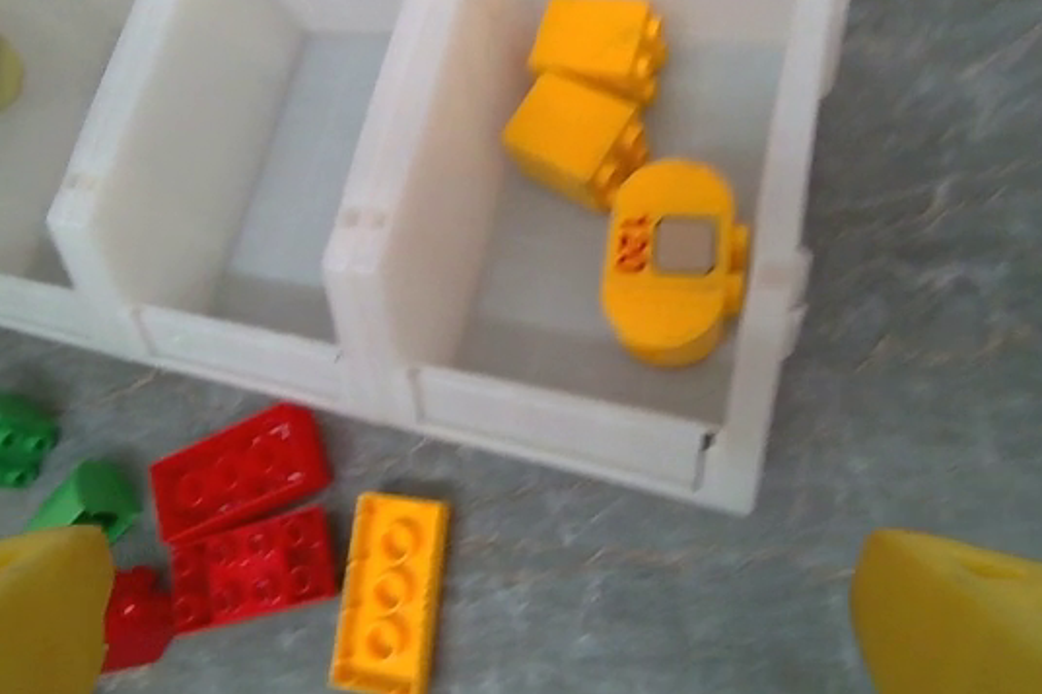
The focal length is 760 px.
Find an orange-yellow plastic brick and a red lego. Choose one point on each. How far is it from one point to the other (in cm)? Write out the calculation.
Orange-yellow plastic brick: at (389, 605), depth ≈ 25.9 cm
Red lego: at (265, 461), depth ≈ 28.5 cm
Gap in the image plane ≈ 6.6 cm
Depth gap = 28.5 - 25.9 = 2.6 cm
Distance = √(gap in the image plane² + depth gap²) = √(6.6² + 2.6²) = 7.1 cm
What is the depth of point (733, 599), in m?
0.235
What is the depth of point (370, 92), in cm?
34.0
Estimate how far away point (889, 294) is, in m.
0.247
